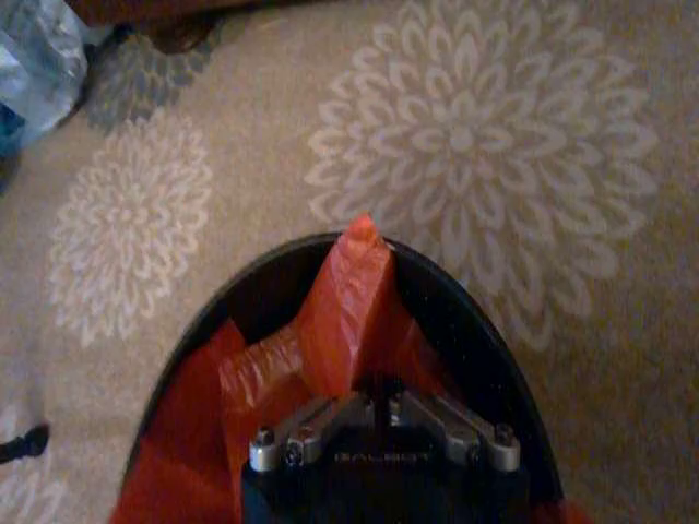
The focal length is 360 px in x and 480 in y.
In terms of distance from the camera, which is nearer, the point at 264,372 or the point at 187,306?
the point at 264,372

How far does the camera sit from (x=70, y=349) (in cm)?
54.8

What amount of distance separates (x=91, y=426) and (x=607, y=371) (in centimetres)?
65.5

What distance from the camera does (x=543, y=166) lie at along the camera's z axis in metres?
0.448

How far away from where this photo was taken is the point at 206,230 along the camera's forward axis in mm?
554

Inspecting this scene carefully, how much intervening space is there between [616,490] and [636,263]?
0.183m

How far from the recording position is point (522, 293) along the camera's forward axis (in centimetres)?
41.4

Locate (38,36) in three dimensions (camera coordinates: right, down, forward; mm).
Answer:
(-568, -317, 643)

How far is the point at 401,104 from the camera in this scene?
0.530 meters

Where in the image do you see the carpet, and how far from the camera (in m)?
(524,132), 0.467 m

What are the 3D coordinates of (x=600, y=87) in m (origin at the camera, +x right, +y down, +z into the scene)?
(0.321, -0.176, 0.455)

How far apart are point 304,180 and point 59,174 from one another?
51.6cm

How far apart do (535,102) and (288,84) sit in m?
0.381

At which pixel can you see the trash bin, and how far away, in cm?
(459, 329), 18.2 cm

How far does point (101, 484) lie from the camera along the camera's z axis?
1.539 ft

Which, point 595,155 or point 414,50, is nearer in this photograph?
point 595,155

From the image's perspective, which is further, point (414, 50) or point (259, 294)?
point (414, 50)

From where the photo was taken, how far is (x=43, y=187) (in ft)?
2.235

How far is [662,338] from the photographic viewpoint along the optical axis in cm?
36.5
